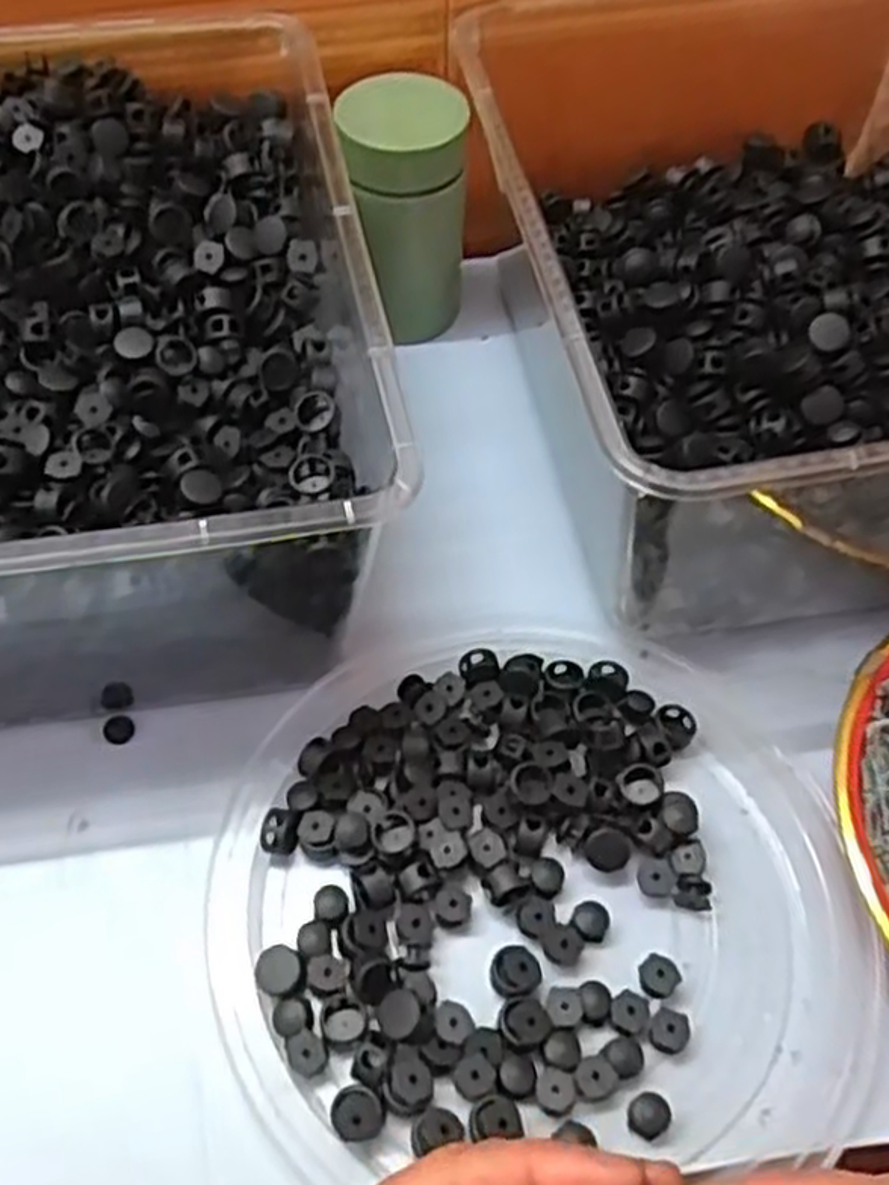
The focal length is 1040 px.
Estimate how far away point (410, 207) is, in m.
0.496
